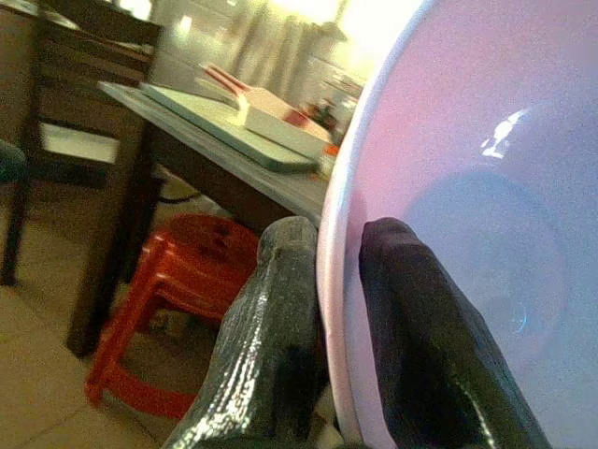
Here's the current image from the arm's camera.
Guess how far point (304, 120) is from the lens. 0.901 meters.
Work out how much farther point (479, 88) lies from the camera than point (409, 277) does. 0.045 meters.
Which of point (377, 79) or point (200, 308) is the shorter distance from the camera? Point (377, 79).
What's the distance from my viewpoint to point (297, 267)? 0.070 meters.
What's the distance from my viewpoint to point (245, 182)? 0.634 meters.
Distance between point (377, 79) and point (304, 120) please 0.858 meters.
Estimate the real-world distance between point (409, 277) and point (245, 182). 0.582 meters.
